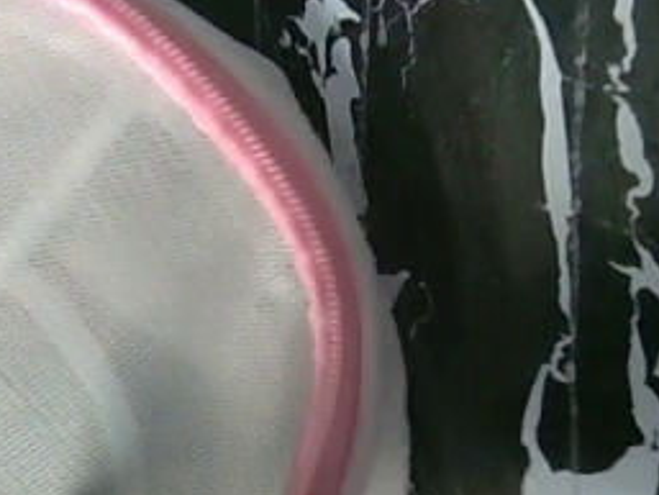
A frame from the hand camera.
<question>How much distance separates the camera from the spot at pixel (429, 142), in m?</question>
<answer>0.132 metres.</answer>
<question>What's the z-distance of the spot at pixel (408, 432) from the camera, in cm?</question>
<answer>15.3 centimetres.</answer>
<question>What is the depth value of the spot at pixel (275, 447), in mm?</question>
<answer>132 millimetres.</answer>
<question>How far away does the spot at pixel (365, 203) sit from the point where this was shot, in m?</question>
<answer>0.145 metres.</answer>
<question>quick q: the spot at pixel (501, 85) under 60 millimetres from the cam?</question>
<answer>No.</answer>
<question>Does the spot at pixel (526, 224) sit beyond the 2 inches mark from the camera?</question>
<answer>Yes.</answer>
